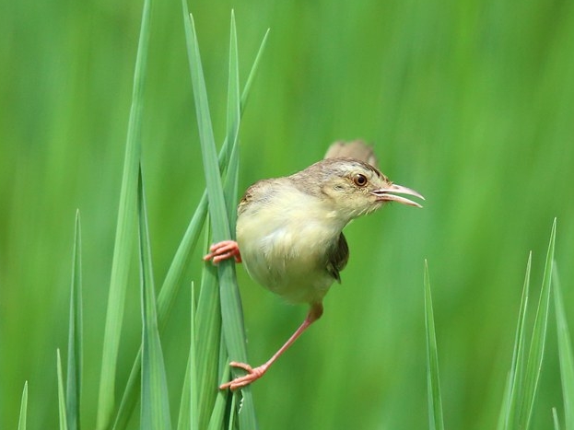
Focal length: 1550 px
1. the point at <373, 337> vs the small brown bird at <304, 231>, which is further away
point at <373, 337>
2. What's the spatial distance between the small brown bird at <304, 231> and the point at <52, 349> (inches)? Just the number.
3.9
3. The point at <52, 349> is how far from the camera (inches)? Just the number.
16.1
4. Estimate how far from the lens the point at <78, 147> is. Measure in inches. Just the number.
16.9
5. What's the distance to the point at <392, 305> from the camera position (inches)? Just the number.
17.2
